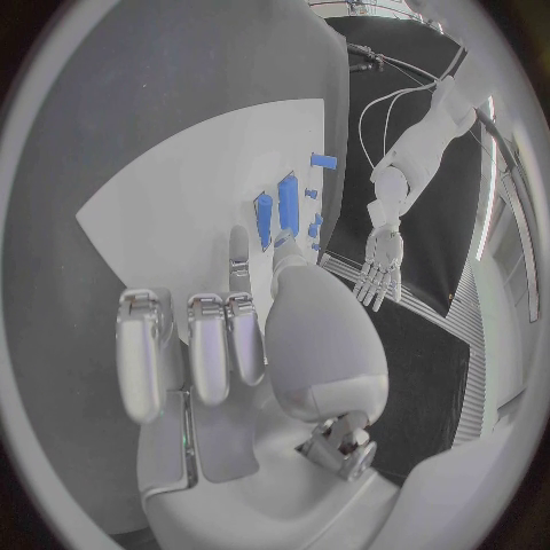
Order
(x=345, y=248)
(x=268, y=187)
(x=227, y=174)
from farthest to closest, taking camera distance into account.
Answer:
(x=345, y=248)
(x=268, y=187)
(x=227, y=174)

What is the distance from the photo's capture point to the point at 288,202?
0.530 feet

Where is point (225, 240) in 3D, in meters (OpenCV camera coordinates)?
(-0.040, -0.024, 0.134)

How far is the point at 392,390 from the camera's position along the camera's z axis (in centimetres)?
61.0

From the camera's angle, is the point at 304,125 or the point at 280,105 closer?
the point at 280,105

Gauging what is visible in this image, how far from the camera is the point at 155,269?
8.6 cm

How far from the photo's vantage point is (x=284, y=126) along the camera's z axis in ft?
0.516

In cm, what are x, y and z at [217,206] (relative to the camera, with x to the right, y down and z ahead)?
(-4.3, -4.4, 11.6)

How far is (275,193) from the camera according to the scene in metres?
0.178

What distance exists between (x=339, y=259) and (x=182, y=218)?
3.708 feet

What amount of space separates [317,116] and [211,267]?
0.290m

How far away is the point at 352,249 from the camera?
96.4 centimetres

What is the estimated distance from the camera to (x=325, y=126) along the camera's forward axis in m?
0.275

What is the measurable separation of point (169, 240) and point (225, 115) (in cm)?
8.9

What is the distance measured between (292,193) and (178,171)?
11.6cm

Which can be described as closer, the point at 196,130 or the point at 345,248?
the point at 196,130

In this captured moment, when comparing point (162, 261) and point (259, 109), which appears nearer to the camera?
point (162, 261)

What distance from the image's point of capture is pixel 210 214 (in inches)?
4.46

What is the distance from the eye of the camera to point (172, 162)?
0.076 m

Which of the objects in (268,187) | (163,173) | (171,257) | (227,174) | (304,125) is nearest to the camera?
(163,173)

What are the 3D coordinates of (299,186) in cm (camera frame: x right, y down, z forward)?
(4.7, -11.1, 22.5)

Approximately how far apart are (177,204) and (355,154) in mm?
849

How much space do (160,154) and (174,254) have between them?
55mm
